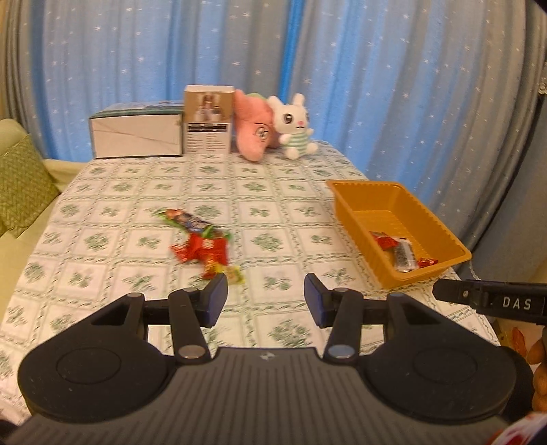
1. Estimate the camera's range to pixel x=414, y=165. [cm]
I'd estimate 99.6 cm.
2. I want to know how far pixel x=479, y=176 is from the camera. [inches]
34.8 in, roughly.
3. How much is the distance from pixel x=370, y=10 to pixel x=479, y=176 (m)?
Just about 0.876 m.
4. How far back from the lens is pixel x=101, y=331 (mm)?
I'd estimate 60 mm.
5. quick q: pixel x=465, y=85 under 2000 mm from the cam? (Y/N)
Y
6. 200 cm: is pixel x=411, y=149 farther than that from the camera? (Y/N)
N
